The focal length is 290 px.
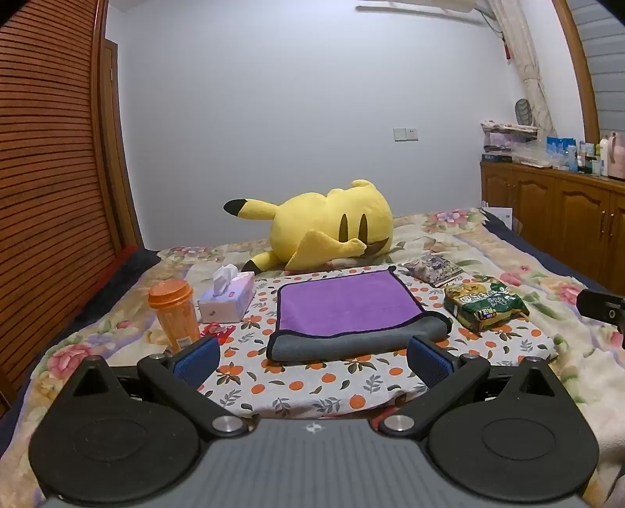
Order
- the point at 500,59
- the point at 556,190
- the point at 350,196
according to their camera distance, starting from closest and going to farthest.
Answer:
1. the point at 350,196
2. the point at 556,190
3. the point at 500,59

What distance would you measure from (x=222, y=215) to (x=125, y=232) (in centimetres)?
101.6

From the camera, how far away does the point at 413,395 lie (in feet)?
1.19

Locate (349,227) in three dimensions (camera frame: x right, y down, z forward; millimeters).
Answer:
(102, -131, 872)

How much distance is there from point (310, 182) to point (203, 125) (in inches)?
33.92

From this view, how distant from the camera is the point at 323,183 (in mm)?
1907

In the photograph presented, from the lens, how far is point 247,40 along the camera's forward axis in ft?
4.91

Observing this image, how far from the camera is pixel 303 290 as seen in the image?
715mm

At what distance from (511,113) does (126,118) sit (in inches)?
118.29

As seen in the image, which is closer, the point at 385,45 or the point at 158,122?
the point at 385,45

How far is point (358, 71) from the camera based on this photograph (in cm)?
162.4

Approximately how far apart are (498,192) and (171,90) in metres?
2.44

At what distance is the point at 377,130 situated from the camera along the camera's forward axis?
5.844 ft

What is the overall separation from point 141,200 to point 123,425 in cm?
229.5

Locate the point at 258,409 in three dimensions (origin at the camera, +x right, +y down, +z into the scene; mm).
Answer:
(-79, 191, 365)

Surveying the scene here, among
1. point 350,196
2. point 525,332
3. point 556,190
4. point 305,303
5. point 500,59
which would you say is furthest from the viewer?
point 500,59

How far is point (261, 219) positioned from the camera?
2.937ft

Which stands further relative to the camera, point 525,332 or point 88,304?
point 88,304

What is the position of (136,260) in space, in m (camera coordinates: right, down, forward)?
(-0.668, -0.040, 0.932)

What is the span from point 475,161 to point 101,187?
2.31 meters

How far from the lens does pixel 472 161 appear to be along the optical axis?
184.9cm

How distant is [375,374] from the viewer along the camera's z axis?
40.7 cm

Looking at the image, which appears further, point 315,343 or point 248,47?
point 248,47
